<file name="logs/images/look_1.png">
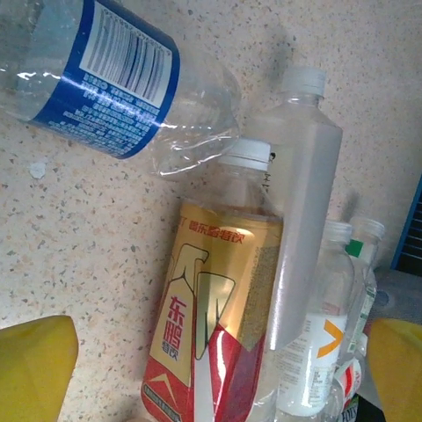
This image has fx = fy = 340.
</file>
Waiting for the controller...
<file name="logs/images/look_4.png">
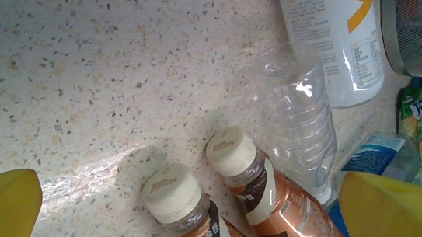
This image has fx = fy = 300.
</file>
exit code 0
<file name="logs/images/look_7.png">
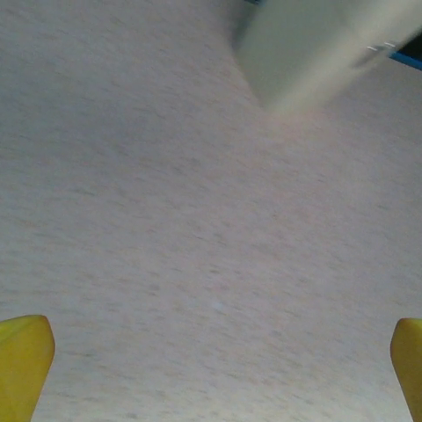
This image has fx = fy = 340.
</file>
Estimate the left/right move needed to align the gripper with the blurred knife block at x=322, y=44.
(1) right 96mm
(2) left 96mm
(1)

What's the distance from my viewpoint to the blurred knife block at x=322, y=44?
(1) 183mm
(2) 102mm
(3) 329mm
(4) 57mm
(3)

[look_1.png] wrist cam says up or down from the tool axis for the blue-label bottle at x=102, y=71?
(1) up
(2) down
(1)

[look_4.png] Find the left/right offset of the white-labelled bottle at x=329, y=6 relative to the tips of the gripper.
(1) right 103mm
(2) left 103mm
(1)

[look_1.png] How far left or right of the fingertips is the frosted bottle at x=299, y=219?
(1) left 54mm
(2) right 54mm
(2)

